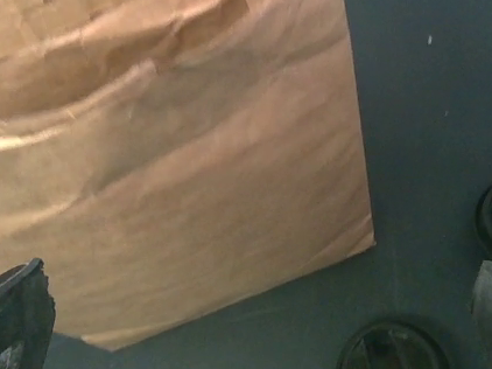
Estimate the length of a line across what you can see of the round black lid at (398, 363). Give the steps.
Physical span ≈ 7.7 cm
Edge pixels: (341, 363), (450, 363)
Span in the image = 450 - 341 = 109 px
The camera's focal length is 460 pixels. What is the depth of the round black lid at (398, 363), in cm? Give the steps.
Distance from the camera = focal length * physical span / span in the image = 460 * 7.7 / 109 = 32.5 cm
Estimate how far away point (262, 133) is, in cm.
22.6
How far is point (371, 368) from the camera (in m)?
0.333
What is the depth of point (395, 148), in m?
0.465
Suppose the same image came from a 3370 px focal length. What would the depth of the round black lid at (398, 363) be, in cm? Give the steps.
Distance from the camera = focal length * physical span / span in the image = 3370 * 7.7 / 109 = 238.1 cm
